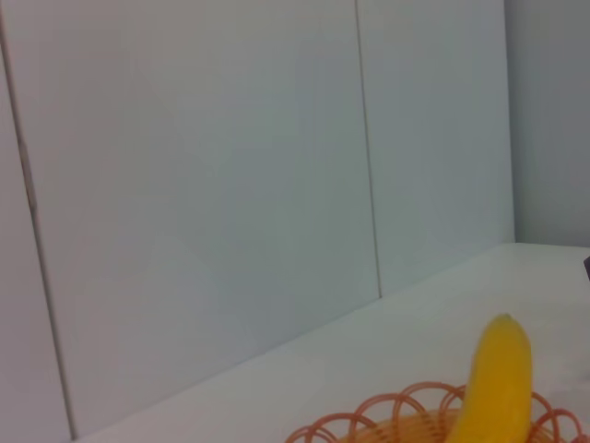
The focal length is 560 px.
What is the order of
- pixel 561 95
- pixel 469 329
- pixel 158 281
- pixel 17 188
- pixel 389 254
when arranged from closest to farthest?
pixel 17 188 → pixel 158 281 → pixel 469 329 → pixel 389 254 → pixel 561 95

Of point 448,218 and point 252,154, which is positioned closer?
point 252,154

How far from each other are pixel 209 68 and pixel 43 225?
20.6 centimetres

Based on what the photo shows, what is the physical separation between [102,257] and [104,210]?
0.129 feet

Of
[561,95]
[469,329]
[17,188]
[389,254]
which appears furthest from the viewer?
[561,95]

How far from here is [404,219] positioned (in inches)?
29.12

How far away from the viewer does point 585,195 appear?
2.868 ft

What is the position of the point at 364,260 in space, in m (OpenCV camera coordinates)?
(0.094, 0.045, 0.694)

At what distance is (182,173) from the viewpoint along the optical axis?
1.685 feet

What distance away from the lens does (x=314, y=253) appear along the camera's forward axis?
635 mm

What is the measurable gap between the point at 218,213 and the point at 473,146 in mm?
462

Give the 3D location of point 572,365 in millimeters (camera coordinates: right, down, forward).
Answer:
(257, 128, 513)

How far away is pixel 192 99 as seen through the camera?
20.29 inches

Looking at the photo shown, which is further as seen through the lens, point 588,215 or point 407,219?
point 588,215

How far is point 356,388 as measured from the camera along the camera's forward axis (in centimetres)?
50.9

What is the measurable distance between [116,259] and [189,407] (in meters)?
0.15

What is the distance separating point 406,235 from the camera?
0.74 meters

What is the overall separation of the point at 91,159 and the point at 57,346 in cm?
15.3

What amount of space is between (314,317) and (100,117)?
0.32m

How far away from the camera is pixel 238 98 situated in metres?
0.55

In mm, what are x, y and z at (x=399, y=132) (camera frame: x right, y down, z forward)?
(142, -117, 719)

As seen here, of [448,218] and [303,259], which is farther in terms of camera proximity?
[448,218]

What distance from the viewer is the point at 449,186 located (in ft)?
2.63
